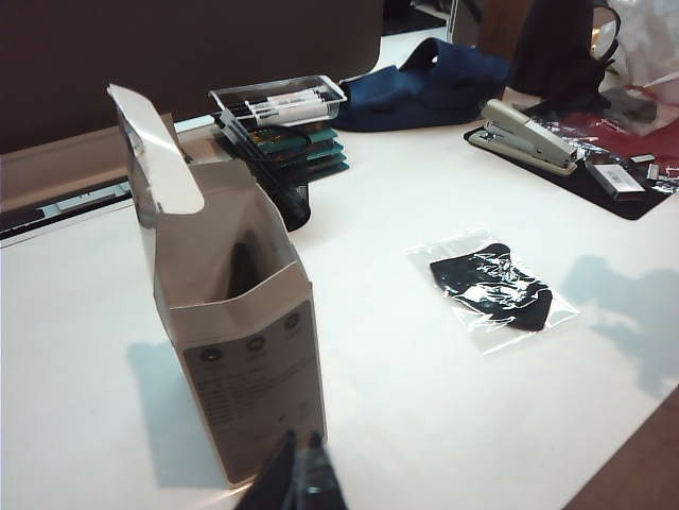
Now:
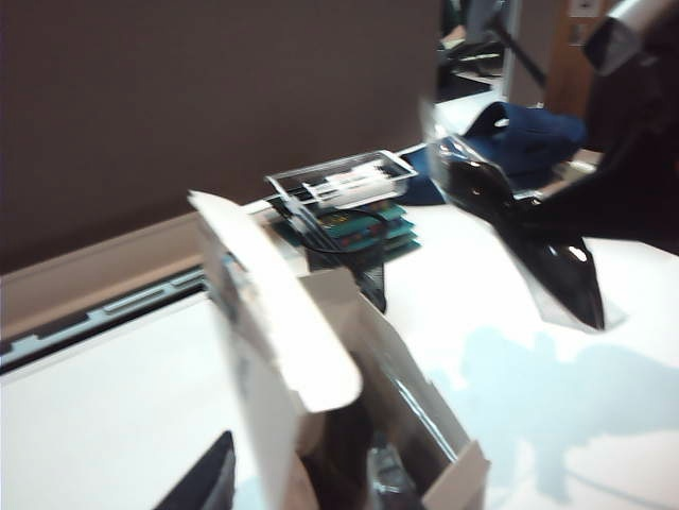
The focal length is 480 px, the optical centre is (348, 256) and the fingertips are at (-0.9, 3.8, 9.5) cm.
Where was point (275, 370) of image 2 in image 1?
[147, 195]
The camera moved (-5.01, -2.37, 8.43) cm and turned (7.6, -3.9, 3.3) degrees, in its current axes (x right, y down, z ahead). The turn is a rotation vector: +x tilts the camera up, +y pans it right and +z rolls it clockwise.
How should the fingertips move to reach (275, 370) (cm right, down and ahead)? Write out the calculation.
In image 1: (147, 195)
Lens distortion: small
Corrected for the turn = (147, 195) rotated by (-7.6, 3.9, -3.3) degrees = (184, 270)
Shift in y = 270 - 370 = -100 px
Pixels from centre = 270 - 256 = 14 px
Depth = (focal length · move down - pixels from centre · move ahead) / shift = (480 · (-2.37) - 14 · 8.43) / (-100) = (-1137.6 - 118.02) / (-100) = -1255.62 / (-100) = 12.6 cm
Right of the camera = (x - centre x) · depth / focal length = (275 - 348) · 12.6 / 480 = -1.9 cm
Down from the camera = (y - centre y) · depth / focal length = (370 - 256) · 12.6 / 480 = 3.0 cm
From the fingertips = (right, down, depth) - fingertips = (-1.9, 3.0, 12.6) - (-0.9, 3.8, 9.5) = (-1.0, -0.8, 3.1) cm
Between the fingers? no
